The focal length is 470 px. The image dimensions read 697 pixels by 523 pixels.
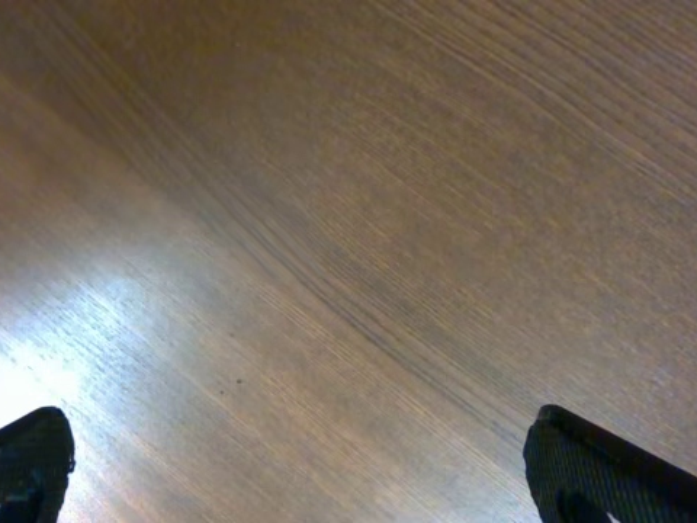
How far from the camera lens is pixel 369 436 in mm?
309

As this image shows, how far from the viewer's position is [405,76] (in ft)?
0.899

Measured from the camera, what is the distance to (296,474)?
32.4 centimetres

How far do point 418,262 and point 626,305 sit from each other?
0.371ft

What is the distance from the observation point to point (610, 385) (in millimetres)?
275

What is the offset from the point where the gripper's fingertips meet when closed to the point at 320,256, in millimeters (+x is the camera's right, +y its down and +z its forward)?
(-9, -37, 205)

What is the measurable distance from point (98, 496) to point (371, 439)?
0.239m

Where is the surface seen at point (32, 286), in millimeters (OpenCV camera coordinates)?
(-249, 20, 350)

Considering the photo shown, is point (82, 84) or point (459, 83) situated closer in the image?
point (459, 83)

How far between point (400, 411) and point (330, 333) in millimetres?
66

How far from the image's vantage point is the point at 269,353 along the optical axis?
0.316 meters

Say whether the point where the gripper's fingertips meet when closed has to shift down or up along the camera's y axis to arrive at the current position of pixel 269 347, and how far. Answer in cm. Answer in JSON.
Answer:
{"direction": "down", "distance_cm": 2.4}

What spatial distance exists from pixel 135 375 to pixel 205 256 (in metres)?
0.112

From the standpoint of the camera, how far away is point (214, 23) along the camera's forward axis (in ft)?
0.959

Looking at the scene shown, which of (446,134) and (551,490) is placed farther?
(446,134)

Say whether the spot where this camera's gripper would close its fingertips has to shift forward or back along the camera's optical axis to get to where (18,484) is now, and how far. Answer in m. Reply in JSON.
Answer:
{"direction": "back", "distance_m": 0.022}

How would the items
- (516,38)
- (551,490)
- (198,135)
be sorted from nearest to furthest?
(551,490) → (516,38) → (198,135)

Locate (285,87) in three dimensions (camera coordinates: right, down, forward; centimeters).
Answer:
(-3.9, -10.7, 28.9)

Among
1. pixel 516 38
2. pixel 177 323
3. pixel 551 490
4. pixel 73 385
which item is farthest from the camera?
pixel 73 385

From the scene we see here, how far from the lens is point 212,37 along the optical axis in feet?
0.964

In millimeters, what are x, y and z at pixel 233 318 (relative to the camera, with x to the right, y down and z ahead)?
(-79, 39, 318)

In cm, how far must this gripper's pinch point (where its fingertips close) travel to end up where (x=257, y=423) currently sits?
25.0

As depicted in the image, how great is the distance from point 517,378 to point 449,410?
0.148ft

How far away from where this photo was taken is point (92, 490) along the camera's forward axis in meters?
0.367

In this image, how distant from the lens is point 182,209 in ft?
1.032

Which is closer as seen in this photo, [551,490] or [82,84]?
[551,490]

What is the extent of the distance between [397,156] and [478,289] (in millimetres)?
92
